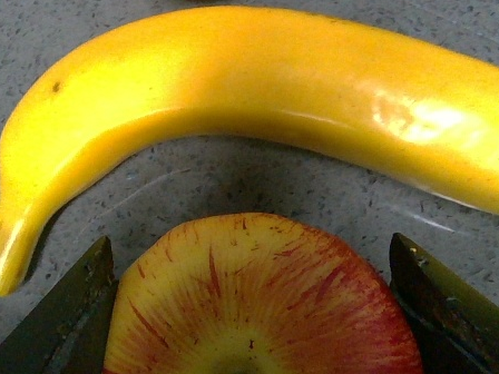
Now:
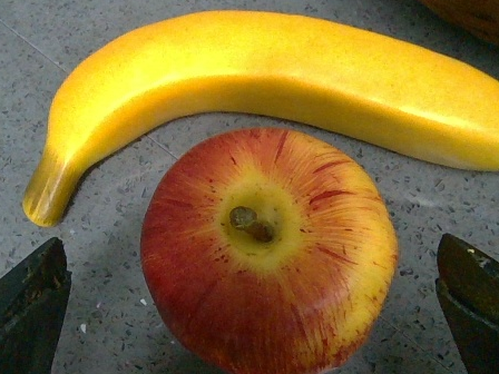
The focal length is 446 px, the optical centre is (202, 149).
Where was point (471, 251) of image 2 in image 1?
on the gripper
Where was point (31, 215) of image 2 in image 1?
out of view
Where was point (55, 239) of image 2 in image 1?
on the gripper
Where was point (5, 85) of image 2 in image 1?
out of view
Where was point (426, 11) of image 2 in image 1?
out of view
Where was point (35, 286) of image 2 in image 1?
on the gripper
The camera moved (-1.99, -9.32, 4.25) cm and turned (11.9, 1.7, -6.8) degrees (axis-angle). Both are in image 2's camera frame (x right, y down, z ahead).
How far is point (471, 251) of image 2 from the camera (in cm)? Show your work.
Same point in image 1: it moves with the camera, so can't triangulate
Estimated depth ≈ 8.9 cm
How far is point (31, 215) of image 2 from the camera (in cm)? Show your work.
Same point in image 1: out of view, so can't triangulate
Estimated depth ≈ 17.1 cm
